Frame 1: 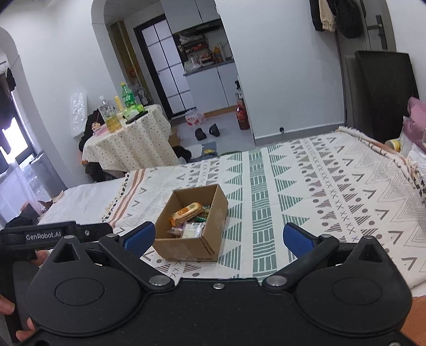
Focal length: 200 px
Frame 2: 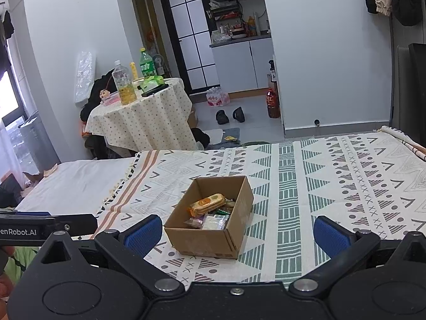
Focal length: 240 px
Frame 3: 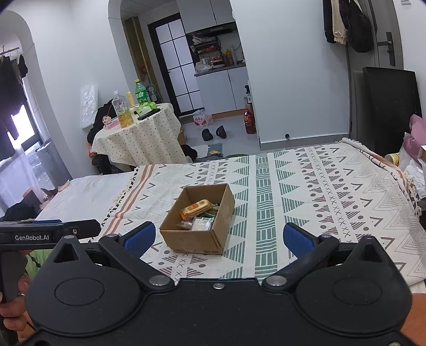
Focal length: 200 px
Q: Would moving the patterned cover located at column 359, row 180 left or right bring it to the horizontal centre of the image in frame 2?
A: left
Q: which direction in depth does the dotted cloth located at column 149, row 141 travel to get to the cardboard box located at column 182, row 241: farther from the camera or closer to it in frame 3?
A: closer
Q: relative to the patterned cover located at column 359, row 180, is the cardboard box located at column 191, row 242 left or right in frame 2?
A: left
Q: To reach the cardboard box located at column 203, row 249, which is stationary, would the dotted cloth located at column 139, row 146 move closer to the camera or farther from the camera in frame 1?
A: closer
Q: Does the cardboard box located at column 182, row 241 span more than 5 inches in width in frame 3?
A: yep
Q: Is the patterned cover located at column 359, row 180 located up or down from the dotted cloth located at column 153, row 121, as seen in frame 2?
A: down
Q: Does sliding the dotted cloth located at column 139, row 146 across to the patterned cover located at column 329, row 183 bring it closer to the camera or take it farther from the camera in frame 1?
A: closer
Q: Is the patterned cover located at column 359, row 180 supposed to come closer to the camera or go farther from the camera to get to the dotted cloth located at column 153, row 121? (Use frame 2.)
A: farther
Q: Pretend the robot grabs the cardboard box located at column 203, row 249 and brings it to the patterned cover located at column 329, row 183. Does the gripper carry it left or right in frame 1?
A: right
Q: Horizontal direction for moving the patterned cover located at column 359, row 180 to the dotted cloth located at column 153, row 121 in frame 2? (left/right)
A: left
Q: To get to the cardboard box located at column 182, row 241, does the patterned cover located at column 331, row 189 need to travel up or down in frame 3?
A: down
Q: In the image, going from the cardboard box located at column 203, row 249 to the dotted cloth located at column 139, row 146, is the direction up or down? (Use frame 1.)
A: up
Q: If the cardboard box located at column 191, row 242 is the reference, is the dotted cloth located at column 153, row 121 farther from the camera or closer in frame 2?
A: farther
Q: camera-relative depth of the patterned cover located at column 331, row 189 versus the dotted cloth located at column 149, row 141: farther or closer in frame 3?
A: closer
